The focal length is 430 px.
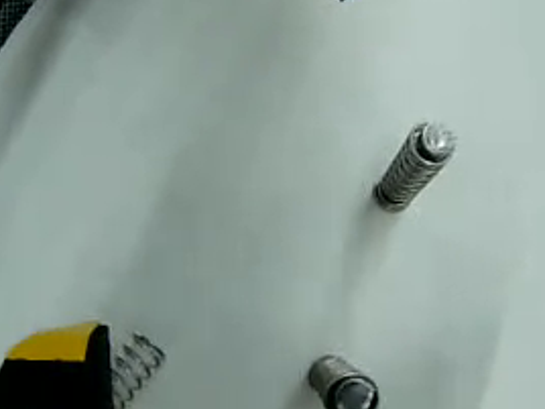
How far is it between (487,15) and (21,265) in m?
0.28

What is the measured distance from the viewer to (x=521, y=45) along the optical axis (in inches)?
8.20

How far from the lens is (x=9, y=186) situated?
7.24 inches

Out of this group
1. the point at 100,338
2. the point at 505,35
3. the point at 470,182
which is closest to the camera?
the point at 100,338

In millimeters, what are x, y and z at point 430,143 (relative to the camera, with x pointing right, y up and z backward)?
(49, 19, -127)

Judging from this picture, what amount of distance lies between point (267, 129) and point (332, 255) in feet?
0.21

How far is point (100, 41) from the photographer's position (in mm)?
206

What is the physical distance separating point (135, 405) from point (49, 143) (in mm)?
124

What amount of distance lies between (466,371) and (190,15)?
0.22 m

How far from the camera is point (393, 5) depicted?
214 mm

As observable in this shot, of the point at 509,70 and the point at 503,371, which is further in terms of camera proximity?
the point at 509,70

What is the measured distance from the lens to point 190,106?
0.20 meters

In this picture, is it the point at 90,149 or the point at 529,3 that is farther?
the point at 529,3

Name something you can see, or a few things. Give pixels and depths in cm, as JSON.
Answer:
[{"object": "sprung pins", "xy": [346, 389], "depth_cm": 10.9}, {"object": "loose spring", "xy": [133, 365], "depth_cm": 15.8}]

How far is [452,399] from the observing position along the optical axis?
159 millimetres

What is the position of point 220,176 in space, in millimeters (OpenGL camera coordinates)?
(-23, 12, -187)

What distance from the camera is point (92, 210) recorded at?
7.15 inches

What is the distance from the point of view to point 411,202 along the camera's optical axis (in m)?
0.18
